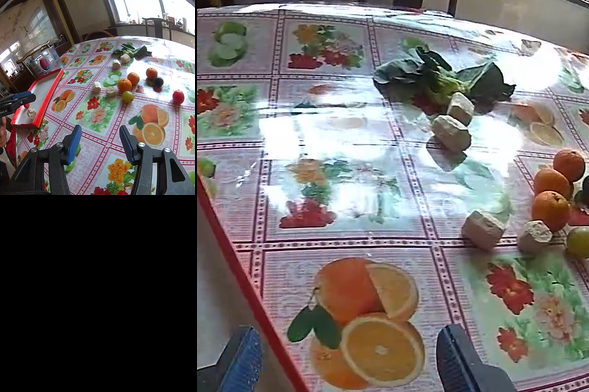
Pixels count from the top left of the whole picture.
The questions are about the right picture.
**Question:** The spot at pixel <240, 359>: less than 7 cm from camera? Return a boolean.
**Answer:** False

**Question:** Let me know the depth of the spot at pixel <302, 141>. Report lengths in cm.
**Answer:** Maybe 34.4 cm.

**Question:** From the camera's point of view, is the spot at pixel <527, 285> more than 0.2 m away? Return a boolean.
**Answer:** True

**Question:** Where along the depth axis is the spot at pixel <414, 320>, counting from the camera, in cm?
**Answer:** Approximately 22.0 cm.

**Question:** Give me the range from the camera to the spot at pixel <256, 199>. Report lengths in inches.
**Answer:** That's 10.9 in.

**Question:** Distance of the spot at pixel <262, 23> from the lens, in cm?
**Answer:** 45.2 cm or so.

